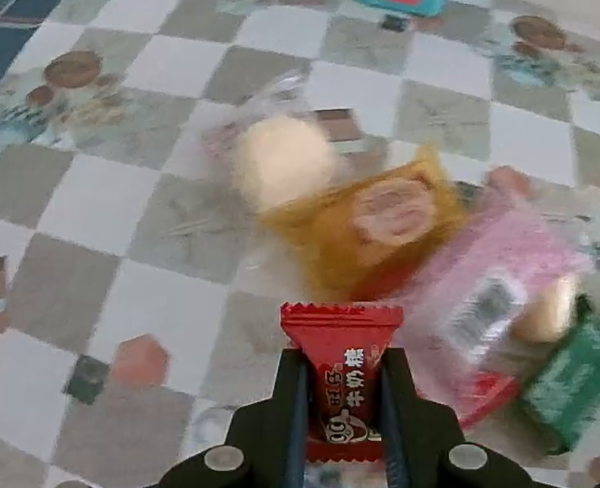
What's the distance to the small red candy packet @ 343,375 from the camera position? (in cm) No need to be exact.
11
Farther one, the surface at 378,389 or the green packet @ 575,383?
green packet @ 575,383
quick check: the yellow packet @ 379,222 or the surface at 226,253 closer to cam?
yellow packet @ 379,222
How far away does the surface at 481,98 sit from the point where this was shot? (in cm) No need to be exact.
33
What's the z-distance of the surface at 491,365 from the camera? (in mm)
245
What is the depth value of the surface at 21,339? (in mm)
246
